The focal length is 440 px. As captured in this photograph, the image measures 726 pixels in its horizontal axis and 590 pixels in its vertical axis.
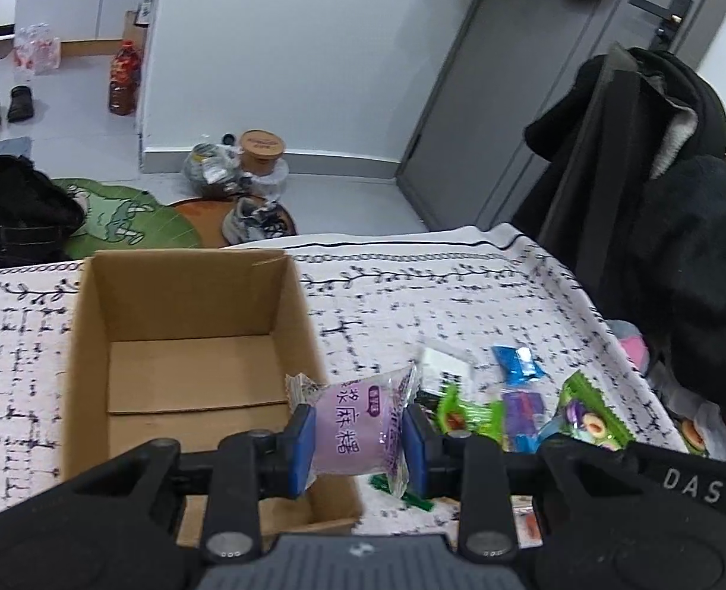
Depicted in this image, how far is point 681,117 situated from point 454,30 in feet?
3.287

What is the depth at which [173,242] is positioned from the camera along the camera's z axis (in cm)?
104.5

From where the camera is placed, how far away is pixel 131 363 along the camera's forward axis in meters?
0.316

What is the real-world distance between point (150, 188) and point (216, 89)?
13.96 inches

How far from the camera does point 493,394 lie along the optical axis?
0.406 m

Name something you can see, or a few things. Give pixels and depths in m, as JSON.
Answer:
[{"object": "open cardboard box", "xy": [91, 341], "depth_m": 0.260}, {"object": "purple snack packet", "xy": [356, 427], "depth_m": 0.138}, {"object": "black bag", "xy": [2, 210], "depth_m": 0.698}]

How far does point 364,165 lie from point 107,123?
97.6cm

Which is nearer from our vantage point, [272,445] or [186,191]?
[272,445]

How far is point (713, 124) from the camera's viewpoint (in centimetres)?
47.1

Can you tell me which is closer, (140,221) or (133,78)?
(140,221)

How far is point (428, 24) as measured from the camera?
121.3 cm

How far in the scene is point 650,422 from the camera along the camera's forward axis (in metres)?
0.395

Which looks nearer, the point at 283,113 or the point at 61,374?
the point at 61,374

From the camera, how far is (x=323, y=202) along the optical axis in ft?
4.629

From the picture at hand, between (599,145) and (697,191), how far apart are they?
5.93 inches

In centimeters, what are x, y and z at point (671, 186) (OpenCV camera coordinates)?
(39.9, -14.3, 45.8)

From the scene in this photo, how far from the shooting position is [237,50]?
109.4cm

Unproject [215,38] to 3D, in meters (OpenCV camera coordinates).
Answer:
(-0.412, -0.724, 1.044)
